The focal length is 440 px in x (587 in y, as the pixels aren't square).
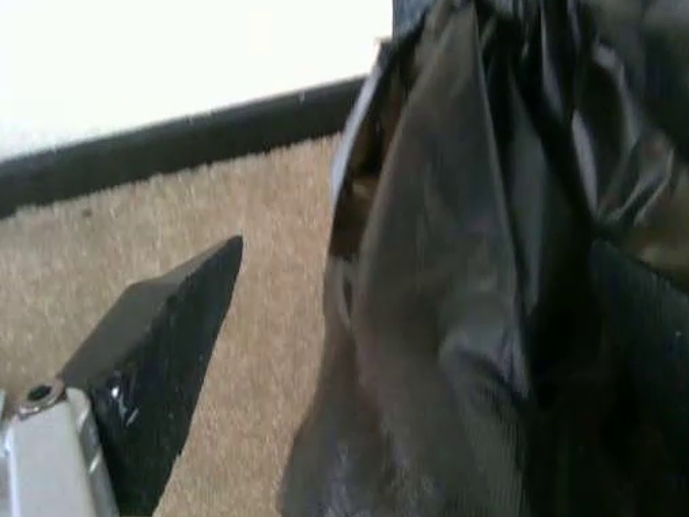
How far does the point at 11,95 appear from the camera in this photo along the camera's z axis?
0.365m

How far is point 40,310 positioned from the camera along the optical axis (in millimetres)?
416

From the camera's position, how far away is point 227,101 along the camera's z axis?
1.369ft

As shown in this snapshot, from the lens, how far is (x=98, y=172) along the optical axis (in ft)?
1.432

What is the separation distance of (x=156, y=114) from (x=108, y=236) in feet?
0.343

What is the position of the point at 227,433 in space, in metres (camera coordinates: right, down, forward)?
(-0.097, 0.110, 0.377)

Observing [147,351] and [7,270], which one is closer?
[147,351]

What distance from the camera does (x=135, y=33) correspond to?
34.9cm

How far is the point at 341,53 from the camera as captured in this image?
1.335ft

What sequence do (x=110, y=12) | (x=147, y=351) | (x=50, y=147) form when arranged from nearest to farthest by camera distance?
(x=147, y=351) → (x=110, y=12) → (x=50, y=147)

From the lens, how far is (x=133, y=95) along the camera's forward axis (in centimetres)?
39.0

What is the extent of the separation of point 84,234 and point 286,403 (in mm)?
236

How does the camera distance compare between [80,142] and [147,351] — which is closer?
[147,351]

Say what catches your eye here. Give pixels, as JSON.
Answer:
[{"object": "bag", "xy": [517, 264]}]

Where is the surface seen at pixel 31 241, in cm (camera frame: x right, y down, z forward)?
(-29.7, -1.2, 43.8)

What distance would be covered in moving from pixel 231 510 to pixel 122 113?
0.892 feet

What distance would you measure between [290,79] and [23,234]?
27.9 cm

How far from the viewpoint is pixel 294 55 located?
15.58 inches
